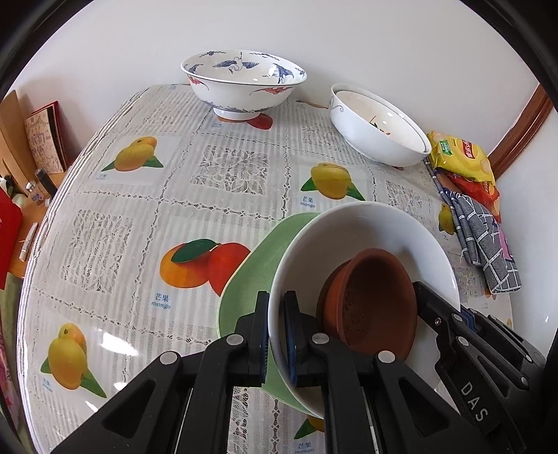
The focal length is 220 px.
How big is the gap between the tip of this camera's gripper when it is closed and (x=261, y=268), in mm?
25

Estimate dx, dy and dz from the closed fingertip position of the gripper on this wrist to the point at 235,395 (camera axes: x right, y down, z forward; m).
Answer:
(-0.030, 0.081, 0.001)

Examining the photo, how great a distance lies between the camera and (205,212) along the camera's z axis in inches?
7.65

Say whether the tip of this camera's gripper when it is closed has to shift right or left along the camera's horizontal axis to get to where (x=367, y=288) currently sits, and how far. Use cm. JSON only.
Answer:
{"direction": "right", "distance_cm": 5.7}

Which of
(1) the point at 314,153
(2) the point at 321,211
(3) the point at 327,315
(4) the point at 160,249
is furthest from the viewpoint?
(1) the point at 314,153

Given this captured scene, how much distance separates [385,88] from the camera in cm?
31.8

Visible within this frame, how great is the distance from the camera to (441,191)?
32.4 centimetres

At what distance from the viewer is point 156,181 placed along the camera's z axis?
0.197 meters

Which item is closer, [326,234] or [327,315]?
[327,315]

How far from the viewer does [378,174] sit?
27.7cm

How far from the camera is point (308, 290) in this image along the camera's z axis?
119 millimetres

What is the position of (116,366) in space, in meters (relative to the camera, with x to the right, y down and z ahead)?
(-0.128, 0.099, 0.115)

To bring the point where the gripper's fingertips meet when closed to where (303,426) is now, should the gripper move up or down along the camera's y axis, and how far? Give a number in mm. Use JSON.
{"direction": "down", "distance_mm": 115}

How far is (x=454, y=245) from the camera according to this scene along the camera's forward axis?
0.269 m

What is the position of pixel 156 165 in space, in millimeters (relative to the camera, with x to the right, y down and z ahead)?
(-136, -89, 207)

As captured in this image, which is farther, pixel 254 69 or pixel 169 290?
pixel 254 69

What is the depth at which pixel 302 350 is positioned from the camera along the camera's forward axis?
0.238 feet

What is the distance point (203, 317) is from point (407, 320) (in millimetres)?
146

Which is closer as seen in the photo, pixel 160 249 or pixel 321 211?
pixel 160 249

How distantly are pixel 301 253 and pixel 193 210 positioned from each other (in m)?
0.131

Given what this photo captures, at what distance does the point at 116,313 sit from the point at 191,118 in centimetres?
26.9

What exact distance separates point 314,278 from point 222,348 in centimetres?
6.7

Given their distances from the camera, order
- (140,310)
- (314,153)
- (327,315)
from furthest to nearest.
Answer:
1. (314,153)
2. (140,310)
3. (327,315)

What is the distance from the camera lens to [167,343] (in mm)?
138

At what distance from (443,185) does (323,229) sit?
1.323 feet

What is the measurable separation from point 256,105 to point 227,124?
0.187ft

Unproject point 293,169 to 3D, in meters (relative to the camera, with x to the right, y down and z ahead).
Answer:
(0.021, -0.087, 0.242)
